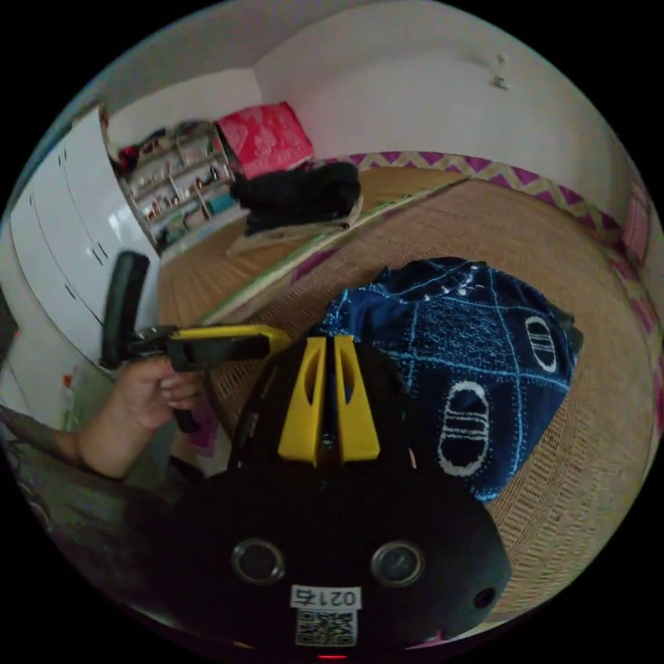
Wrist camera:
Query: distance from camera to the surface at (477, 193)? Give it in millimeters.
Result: 789 millimeters
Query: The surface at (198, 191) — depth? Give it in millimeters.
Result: 1968 millimeters
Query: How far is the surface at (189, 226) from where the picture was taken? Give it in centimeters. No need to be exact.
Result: 210 centimeters
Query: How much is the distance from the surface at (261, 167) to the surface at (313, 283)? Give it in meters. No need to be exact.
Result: 2.86 meters
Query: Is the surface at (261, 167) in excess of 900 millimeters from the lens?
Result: Yes
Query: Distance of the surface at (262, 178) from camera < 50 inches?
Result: Yes
